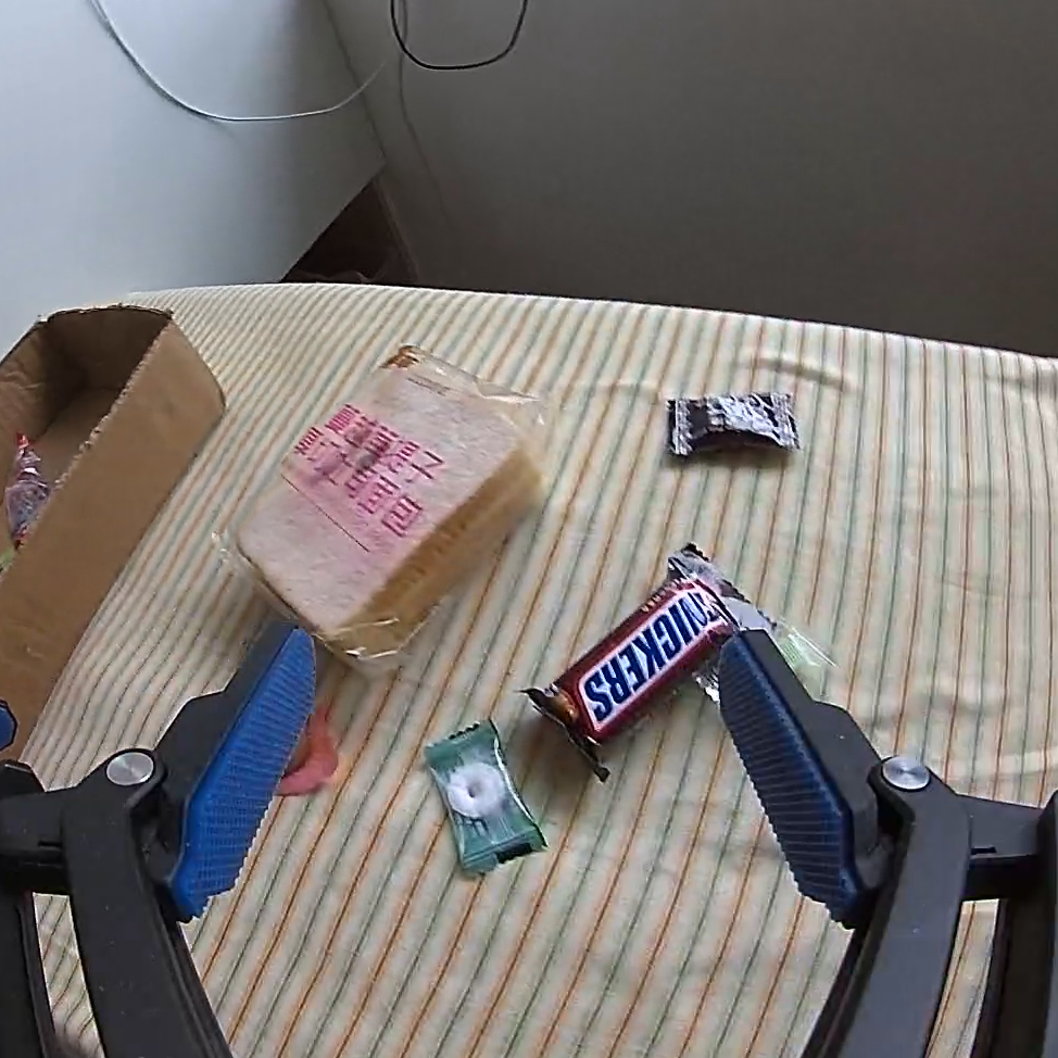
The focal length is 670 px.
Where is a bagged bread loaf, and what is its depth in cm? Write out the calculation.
Location: (407, 488)
Endpoints: (288, 609), (497, 388)
Span in pixels = sqrt((497 - 288)^2 + (609 - 388)^2) = 304 px
Physical span: about 10.6 cm
Distance from the camera = focal length * physical span / span in pixels = 670 * 10.6 / 304 = 23.4 cm
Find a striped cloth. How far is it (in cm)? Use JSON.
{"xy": [1053, 571], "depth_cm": 18.3}
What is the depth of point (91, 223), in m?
0.45
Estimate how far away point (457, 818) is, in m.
0.19
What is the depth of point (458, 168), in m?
0.73
